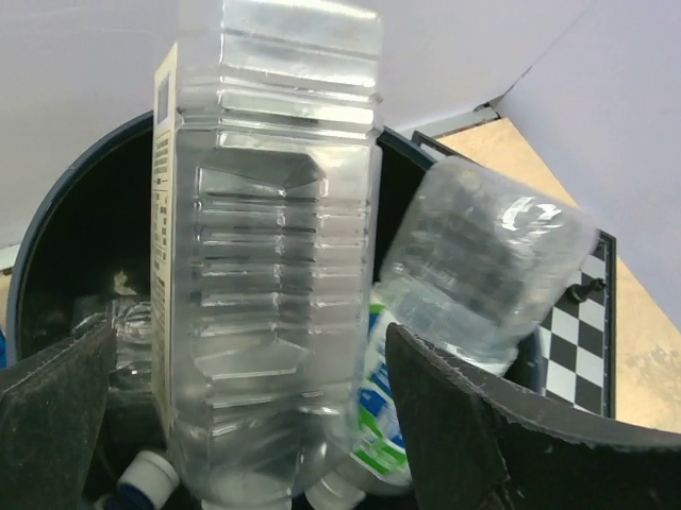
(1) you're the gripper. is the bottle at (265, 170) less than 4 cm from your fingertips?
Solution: no
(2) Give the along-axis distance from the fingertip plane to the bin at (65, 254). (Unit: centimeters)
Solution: around 5.1 cm
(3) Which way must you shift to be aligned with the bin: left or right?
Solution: left
